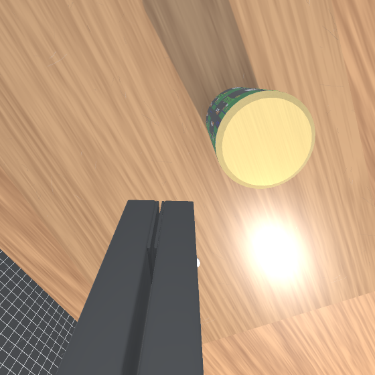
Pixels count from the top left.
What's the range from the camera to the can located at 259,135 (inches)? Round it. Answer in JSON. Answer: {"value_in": 7}
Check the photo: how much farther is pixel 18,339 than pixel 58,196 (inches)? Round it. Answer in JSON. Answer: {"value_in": 6}
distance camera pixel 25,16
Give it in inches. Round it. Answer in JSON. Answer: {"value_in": 10}
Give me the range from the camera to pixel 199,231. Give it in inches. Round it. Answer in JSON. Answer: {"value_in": 13}
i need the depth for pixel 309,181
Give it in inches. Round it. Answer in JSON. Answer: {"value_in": 12}
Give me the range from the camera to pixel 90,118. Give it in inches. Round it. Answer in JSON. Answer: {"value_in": 11}
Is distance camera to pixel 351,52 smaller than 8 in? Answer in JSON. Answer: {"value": false}
